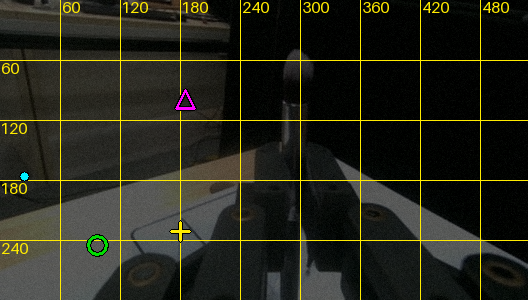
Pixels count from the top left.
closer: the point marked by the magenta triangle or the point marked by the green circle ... the point marked by the green circle
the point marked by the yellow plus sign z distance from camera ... 0.24 m
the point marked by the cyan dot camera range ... 1.34 m
